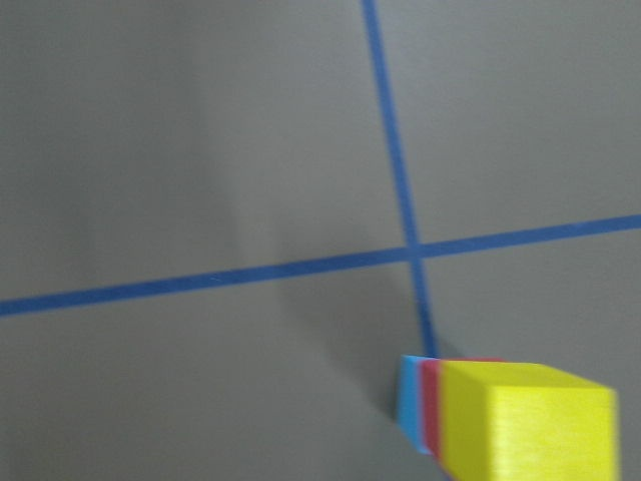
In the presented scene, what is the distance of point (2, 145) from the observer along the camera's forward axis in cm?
30.2

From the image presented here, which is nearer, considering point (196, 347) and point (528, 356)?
point (196, 347)

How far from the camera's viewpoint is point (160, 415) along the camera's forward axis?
1.006ft

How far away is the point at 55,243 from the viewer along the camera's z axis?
0.996 ft

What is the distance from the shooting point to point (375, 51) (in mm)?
327

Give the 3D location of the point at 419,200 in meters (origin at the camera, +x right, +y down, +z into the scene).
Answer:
(0.069, -0.029, 0.327)

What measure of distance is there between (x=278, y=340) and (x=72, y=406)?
0.140 meters

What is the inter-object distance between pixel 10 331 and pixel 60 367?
0.040 meters

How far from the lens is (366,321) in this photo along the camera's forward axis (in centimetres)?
32.1

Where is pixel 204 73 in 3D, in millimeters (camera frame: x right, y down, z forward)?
(-78, -115, 316)

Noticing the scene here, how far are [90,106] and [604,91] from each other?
36.5 cm

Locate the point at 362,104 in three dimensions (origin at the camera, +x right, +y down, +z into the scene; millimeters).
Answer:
(29, -96, 325)

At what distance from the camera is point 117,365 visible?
30.5cm

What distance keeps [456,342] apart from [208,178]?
20.5cm

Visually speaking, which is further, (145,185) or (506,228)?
(506,228)

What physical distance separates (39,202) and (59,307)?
0.227 feet

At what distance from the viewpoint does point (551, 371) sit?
214 millimetres

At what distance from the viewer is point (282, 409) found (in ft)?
1.031

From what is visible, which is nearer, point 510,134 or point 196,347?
point 196,347

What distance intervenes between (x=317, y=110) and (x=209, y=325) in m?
0.164

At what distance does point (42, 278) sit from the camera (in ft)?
0.992
